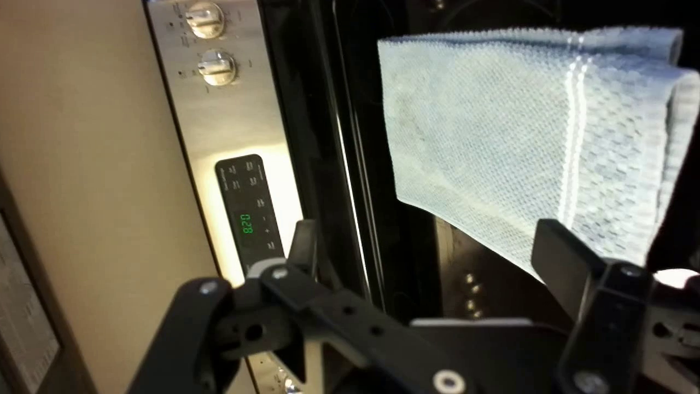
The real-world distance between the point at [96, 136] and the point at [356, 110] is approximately 42.0 centimetres.
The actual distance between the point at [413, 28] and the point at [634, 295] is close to 42.3 centimetres.
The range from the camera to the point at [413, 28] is 46.3 centimetres.
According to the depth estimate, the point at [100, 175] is 64.9 centimetres from the camera.
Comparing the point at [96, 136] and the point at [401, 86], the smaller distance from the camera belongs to the point at [401, 86].
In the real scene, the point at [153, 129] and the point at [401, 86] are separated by 42.7 centimetres, point to point.
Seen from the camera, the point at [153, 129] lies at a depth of 65.9 centimetres.
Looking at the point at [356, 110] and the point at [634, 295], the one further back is the point at [356, 110].
